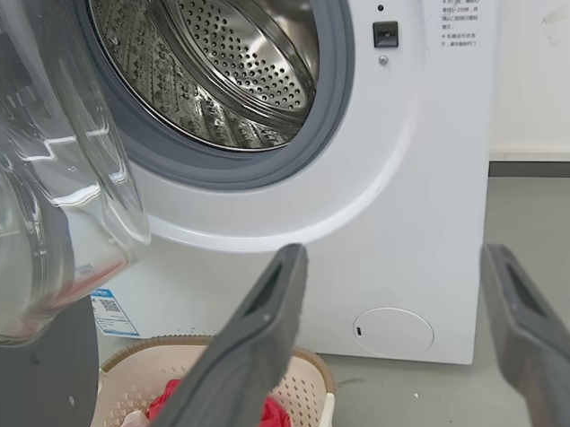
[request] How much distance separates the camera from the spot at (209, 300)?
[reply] about 68 cm
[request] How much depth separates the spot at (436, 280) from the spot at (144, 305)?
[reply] about 21 cm
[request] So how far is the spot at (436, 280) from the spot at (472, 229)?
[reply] about 9 cm
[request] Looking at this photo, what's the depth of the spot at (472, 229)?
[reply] about 46 cm
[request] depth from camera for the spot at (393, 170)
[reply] about 45 cm
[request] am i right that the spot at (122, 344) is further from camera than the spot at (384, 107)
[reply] yes
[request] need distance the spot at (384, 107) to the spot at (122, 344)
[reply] about 63 cm
